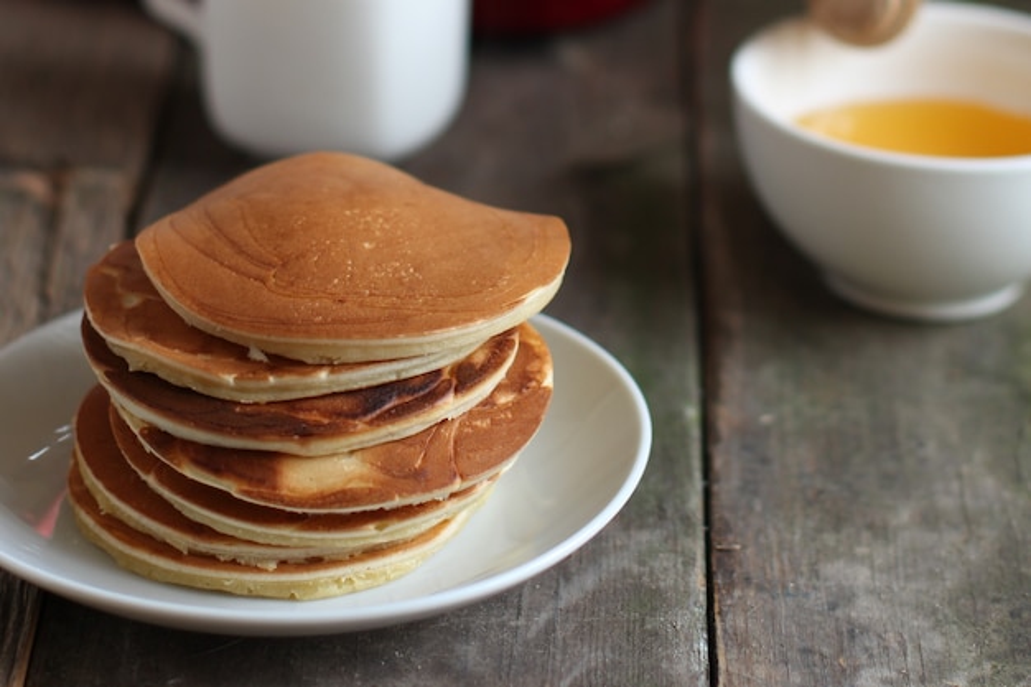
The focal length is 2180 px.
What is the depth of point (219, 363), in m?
0.528
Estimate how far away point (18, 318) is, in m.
0.714
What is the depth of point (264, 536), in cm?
53.7
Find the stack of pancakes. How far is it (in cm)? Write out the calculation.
Pixel: (307, 376)
Opposite edges: (74, 509), (564, 233)
Size in the image = √((564 − 74)² + (509 − 233)²) = 562 px
Physical size ≈ 14.0 cm
Distance = focal length × physical size ÷ size in the image = 2180 × 14.0 ÷ 562 = 54.3 cm
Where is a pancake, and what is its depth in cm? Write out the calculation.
Pixel: (349, 262)
Opposite edges: (139, 252), (564, 269)
Size in the image = √((564 − 139)² + (269 − 252)²) = 425 px
Physical size ≈ 10.8 cm
Distance = focal length × physical size ÷ size in the image = 2180 × 10.8 ÷ 425 = 55.4 cm
